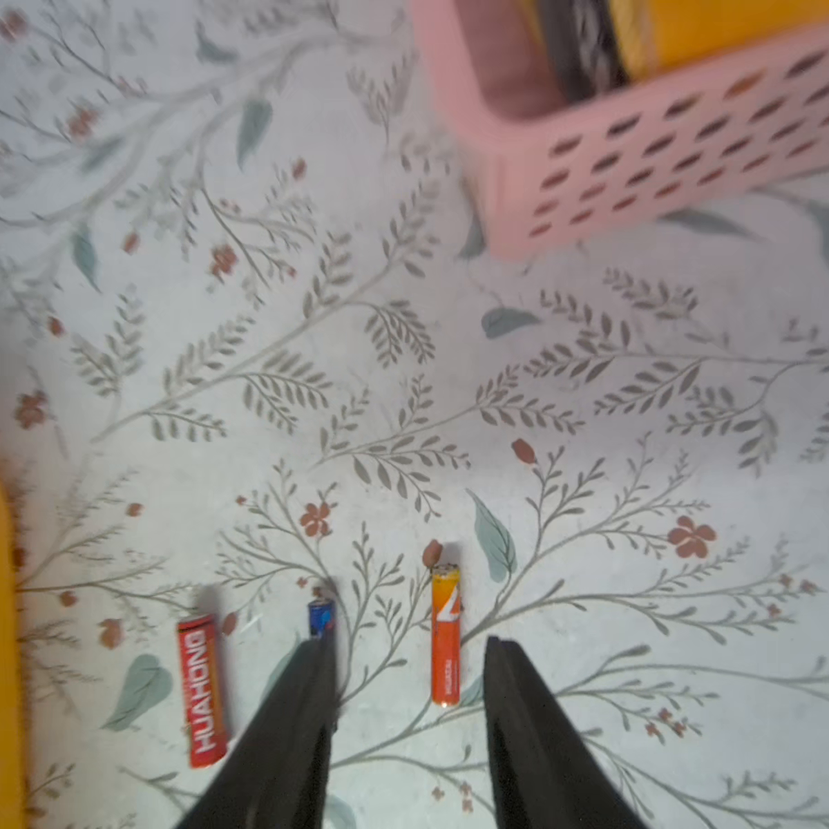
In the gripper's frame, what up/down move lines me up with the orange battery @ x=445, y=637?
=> 5.3 centimeters down
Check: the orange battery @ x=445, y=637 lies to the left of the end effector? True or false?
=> False
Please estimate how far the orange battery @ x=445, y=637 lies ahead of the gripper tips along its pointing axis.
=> 5.0 centimeters
